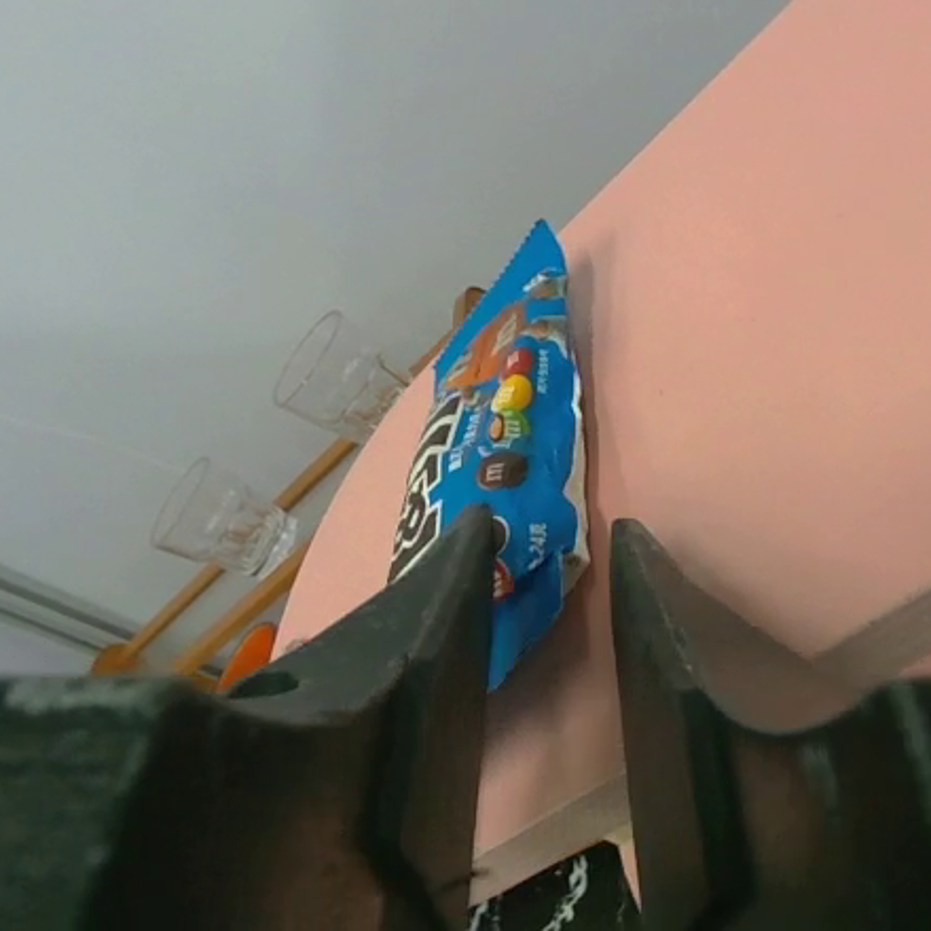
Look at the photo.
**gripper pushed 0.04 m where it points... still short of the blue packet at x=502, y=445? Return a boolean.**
false

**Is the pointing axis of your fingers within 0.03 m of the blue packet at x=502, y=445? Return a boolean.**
true

